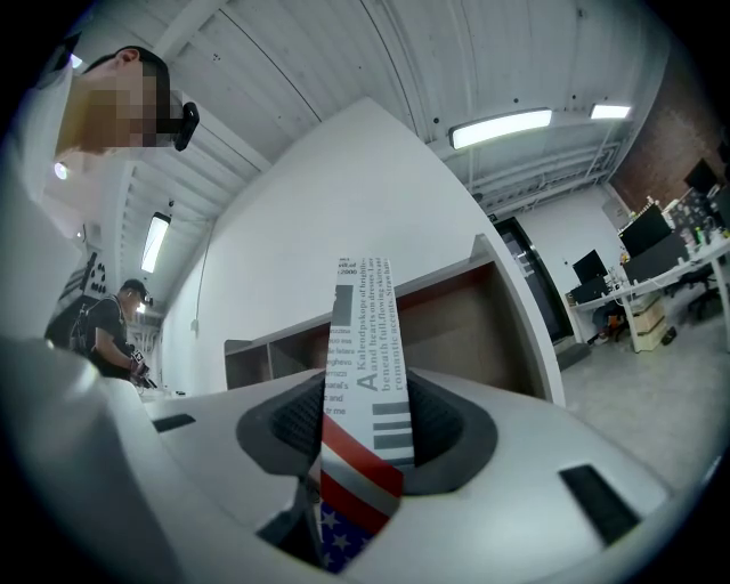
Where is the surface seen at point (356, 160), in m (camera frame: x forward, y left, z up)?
(0.693, 0.054, 0.595)

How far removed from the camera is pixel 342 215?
2.043ft

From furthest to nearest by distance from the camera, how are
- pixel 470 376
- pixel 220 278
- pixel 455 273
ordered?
1. pixel 220 278
2. pixel 470 376
3. pixel 455 273

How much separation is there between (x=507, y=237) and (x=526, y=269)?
691mm

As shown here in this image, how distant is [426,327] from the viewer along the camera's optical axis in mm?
397

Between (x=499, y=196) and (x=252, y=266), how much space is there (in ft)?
11.46

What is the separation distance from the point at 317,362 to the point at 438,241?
0.50 m

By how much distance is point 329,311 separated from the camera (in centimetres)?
53.8

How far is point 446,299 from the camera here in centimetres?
39.4

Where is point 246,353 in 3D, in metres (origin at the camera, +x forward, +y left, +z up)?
(0.524, 0.438, -0.236)

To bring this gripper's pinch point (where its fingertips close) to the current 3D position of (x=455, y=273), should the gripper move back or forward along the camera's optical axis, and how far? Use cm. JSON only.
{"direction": "forward", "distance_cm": 17.5}

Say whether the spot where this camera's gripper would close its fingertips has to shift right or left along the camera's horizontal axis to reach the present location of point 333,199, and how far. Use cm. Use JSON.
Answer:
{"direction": "left", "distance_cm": 13.9}

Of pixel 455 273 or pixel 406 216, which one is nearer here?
pixel 455 273

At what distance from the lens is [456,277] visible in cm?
29.4

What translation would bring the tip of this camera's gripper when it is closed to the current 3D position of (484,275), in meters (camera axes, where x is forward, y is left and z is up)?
(0.206, -0.244, 0.078)

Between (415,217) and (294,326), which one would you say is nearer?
(415,217)

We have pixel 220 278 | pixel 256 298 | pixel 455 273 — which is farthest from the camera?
pixel 220 278

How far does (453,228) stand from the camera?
0.43 m

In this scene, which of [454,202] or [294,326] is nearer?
[454,202]

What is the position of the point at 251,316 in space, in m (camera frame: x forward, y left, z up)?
(0.726, 0.558, -0.138)

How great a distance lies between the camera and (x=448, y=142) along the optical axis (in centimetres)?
139.4

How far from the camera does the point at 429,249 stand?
449 millimetres

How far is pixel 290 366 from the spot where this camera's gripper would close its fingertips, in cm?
44.4

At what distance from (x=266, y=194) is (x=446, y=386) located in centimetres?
141.3

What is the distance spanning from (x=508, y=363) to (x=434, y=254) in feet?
1.05

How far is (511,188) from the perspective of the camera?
6.953 ft

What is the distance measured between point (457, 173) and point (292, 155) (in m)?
1.90
